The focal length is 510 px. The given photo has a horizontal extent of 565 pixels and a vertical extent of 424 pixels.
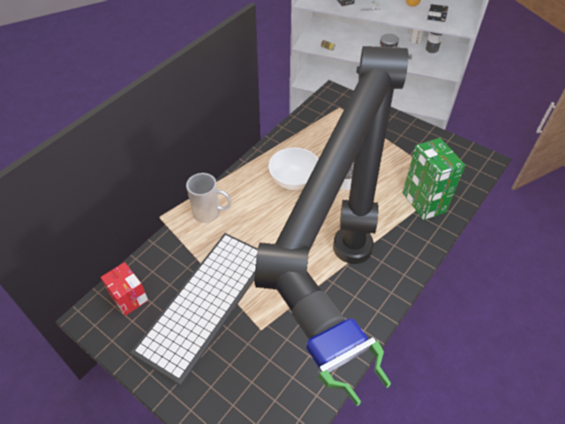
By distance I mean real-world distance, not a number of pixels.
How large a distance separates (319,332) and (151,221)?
3.809ft

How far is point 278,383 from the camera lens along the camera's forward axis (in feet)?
3.318

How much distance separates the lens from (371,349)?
700mm

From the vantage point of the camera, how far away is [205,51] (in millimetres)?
1538

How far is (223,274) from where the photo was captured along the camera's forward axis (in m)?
1.152

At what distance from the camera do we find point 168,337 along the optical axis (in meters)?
1.051

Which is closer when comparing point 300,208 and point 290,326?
point 300,208

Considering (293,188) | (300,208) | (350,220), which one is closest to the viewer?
(300,208)

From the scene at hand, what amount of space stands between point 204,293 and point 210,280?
0.036m

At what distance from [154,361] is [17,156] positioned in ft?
6.614

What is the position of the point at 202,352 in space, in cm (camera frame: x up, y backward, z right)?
(-28.9, -103.6, -16.5)

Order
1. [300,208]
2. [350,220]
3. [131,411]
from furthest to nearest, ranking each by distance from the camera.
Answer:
[131,411] > [350,220] > [300,208]

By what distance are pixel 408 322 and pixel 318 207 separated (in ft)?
4.506

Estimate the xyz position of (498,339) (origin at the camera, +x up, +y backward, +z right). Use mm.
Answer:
(-483, -1971, 815)

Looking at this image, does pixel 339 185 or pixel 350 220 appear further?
pixel 350 220

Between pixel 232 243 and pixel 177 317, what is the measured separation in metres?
0.223

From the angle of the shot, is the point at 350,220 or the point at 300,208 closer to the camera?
the point at 300,208

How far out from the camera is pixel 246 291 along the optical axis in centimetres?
113.6

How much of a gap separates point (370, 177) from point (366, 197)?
0.051 metres

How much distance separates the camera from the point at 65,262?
1475mm

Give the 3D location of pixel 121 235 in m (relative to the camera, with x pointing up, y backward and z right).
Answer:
(-0.077, -1.632, -0.528)

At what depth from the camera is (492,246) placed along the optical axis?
224.0 centimetres

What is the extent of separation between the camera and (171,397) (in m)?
0.990
